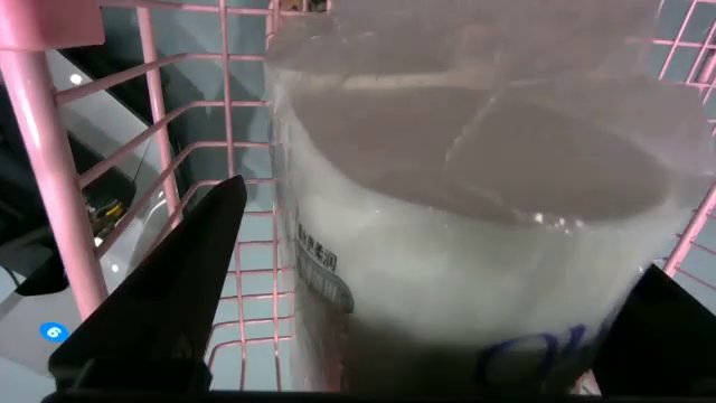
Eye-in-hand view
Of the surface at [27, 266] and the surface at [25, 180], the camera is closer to the surface at [25, 180].
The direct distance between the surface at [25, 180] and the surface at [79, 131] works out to 6.1 inches.
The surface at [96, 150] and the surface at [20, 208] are 8.1 inches apart.
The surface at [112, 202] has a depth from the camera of 23.7 inches.
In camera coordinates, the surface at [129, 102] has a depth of 21.3 inches.
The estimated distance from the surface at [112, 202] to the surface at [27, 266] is 11.3 inches.
